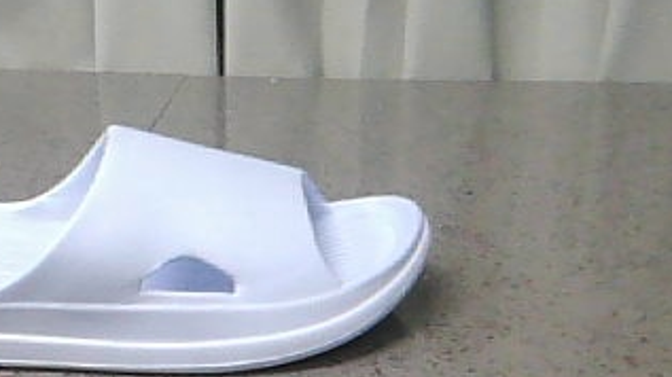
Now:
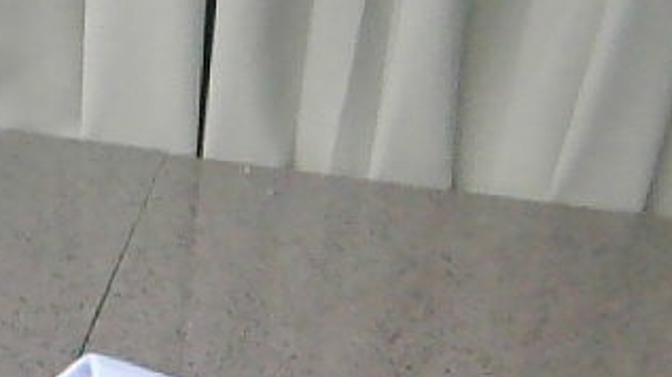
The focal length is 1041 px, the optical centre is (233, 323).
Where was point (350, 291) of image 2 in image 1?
[395, 150]
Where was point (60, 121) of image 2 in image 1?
[74, 57]
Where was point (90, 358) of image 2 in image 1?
[108, 140]
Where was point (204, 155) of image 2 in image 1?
[227, 73]
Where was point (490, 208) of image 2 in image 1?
[537, 92]
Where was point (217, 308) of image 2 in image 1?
hidden
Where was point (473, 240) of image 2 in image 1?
[523, 112]
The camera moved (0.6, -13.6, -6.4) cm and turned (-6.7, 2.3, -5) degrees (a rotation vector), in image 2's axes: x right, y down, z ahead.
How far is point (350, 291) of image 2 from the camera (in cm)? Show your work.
In image 1: (395, 150)
Lens distortion: small
With the camera's turn undone = (395, 150) rotated by (6.7, -2.3, 5) degrees = (376, 37)
Disparity in y = 37 - 291 = -254 px
Pixels from centre = 37 - 323 = -286 px
Depth = (focal length * move down - pixels from centre * move ahead) / disparity = (1041 * (-13.6) - (-286) * (-6.4)) / (-254) = (-14157.6 - 1830.4) / (-254) = -15988 / (-254) = 62.9 cm
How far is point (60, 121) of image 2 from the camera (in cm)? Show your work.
In image 1: (74, 57)
Lens distortion: small
With the camera's turn undone = (74, 57) rotated by (6.7, -2.3, 5) degrees = (54, -95)
Disparity in y = -95 - 121 = -216 px
Pixels from centre = -95 - 323 = -418 px
Depth = (focal length * move down - pixels from centre * move ahead) / disparity = (1041 * (-13.6) - (-418) * (-6.4)) / (-216) = (-14157.6 - 2675.2) / (-216) = -16832.8 / (-216) = 77.9 cm
